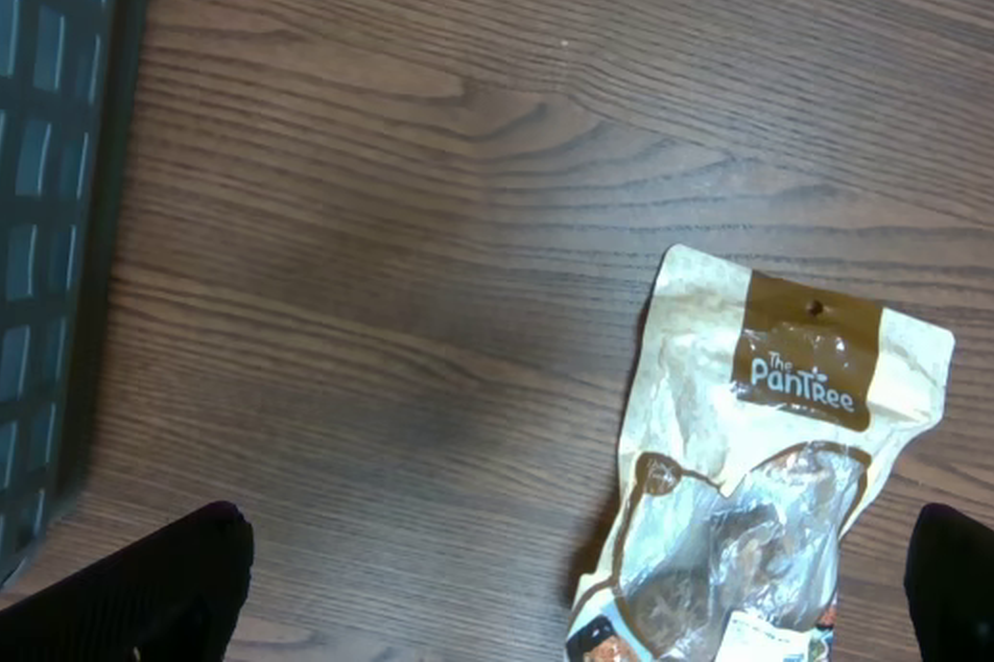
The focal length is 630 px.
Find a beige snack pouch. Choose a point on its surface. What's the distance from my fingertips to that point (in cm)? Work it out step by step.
Where the fingertips would meet: pixel (563, 539), depth ≈ 9.5 cm
Beige snack pouch: pixel (791, 380), depth ≈ 29.0 cm
Ahead = object depth − fingertip depth = 29.0 − 9.5 = 19.5 cm
Right of the fingertips ≈ 10.4 cm
Down from the fingertips ≈ -0.5 cm
Straight-line distance = √(ahead² + right² + down²) = √(19.5² + 10.4² + (-0.5)²) = 22.1 cm
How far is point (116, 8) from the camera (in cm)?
24.3
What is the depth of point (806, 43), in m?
0.294
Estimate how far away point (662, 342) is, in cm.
29.3
